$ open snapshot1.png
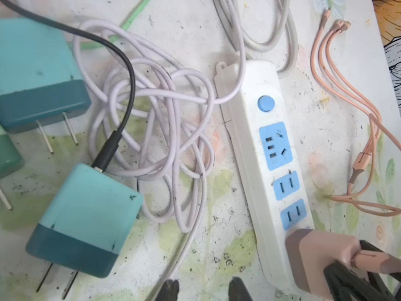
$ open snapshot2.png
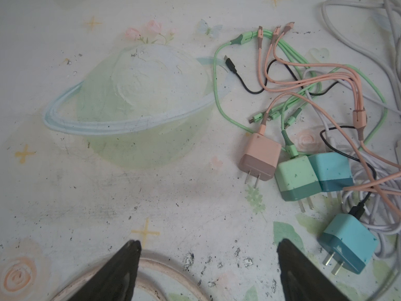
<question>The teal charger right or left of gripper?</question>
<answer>right</answer>
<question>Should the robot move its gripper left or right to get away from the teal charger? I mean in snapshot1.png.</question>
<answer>right</answer>
